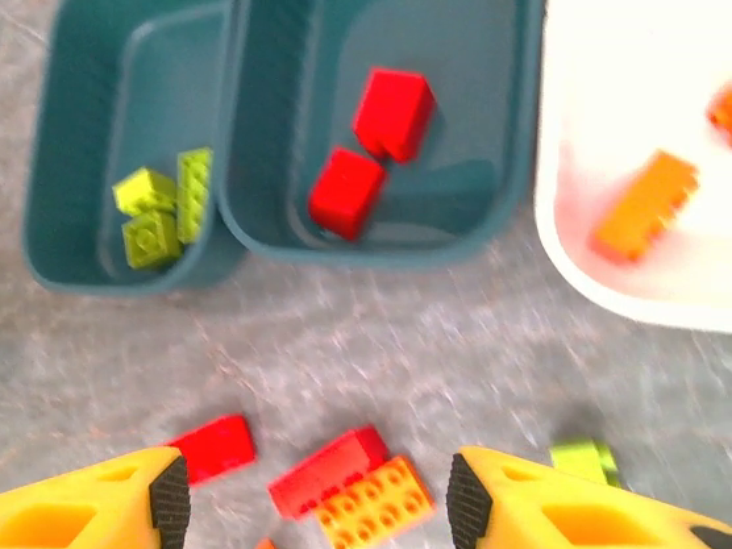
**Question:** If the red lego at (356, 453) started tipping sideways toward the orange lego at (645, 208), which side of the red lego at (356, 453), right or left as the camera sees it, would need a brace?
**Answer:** right

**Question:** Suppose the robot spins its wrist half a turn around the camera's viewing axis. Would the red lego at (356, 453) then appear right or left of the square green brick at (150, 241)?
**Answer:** left

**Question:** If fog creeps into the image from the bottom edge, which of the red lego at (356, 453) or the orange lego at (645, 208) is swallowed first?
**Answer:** the red lego

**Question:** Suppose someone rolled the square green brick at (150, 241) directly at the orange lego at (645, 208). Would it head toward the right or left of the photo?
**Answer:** right

